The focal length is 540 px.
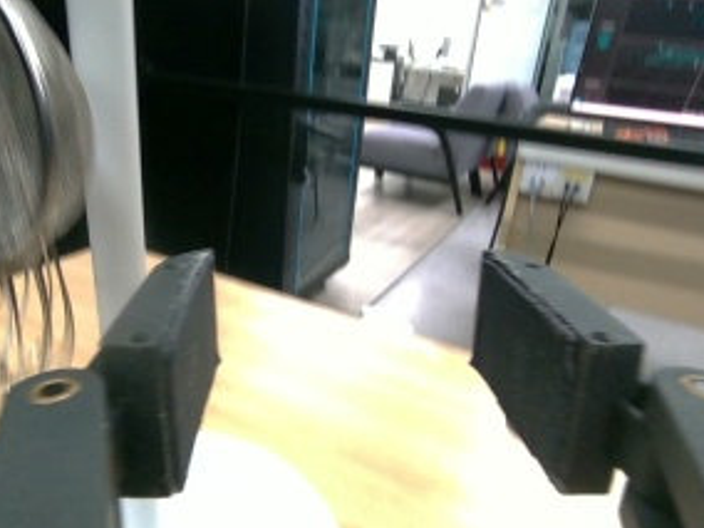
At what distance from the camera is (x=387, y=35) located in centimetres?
495.0

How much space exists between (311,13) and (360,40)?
44.2cm

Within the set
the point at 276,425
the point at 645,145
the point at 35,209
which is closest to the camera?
the point at 35,209

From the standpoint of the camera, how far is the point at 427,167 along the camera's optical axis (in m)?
3.290

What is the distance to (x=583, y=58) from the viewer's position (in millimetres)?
1584

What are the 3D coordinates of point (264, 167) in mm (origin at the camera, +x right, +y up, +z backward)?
(-257, 279, -1553)

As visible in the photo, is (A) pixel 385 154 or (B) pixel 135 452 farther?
(A) pixel 385 154

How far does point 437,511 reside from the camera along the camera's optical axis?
0.342m

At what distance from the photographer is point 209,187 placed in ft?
5.102

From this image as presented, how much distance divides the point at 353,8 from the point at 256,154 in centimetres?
61.3

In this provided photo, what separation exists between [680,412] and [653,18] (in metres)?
1.779

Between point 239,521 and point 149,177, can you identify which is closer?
point 239,521

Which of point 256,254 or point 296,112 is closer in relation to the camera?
point 296,112

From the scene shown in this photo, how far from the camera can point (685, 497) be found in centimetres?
5.9

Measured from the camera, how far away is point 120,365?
6.9cm

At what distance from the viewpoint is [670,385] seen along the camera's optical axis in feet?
0.231

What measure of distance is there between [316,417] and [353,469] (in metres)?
0.059

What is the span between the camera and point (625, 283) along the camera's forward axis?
58.57 inches

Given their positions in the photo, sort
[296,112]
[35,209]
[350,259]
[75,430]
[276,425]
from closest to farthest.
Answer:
1. [75,430]
2. [35,209]
3. [276,425]
4. [296,112]
5. [350,259]

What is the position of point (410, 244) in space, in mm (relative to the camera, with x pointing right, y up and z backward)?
(295, 101, -2827)

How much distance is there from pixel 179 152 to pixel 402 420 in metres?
1.288

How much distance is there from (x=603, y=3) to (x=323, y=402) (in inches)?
60.70

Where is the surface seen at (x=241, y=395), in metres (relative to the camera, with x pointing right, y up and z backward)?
(-0.089, -0.106, -0.426)
